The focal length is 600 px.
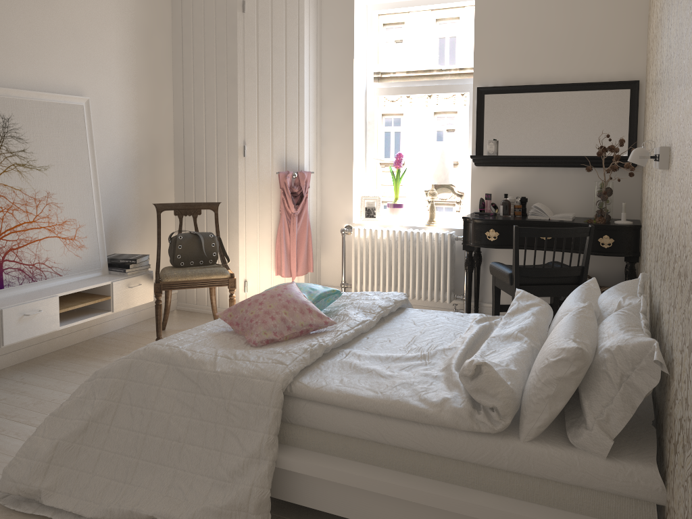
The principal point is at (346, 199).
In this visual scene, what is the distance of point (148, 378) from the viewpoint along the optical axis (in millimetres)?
2173

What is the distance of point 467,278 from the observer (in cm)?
412

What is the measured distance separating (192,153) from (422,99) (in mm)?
1856

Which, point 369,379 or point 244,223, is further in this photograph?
point 244,223

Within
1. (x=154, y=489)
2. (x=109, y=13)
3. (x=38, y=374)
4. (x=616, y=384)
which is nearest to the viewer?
(x=616, y=384)

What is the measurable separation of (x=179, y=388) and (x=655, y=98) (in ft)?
7.69

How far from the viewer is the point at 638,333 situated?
65.8 inches

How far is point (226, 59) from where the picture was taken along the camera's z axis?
4.45 metres

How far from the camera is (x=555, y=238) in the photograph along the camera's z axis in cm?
326

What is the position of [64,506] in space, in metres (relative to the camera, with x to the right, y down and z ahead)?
(-0.95, 1.03, 2.01)

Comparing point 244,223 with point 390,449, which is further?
point 244,223

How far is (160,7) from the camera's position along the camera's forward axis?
14.8 feet

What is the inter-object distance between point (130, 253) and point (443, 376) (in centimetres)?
300

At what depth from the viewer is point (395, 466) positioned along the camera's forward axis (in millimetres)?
1815

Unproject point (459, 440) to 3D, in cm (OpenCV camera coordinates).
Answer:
(33, 71, 175)

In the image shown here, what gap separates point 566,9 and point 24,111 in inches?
138

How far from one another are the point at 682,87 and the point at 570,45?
2735 millimetres

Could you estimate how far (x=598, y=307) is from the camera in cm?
229

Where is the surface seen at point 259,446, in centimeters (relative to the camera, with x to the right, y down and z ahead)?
(-27, 77, 187)

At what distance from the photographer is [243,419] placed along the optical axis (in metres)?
1.94

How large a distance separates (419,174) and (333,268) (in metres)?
1.09

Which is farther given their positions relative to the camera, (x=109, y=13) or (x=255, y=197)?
(x=255, y=197)

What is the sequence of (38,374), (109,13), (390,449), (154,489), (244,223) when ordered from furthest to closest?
(244,223) > (109,13) > (38,374) > (154,489) > (390,449)
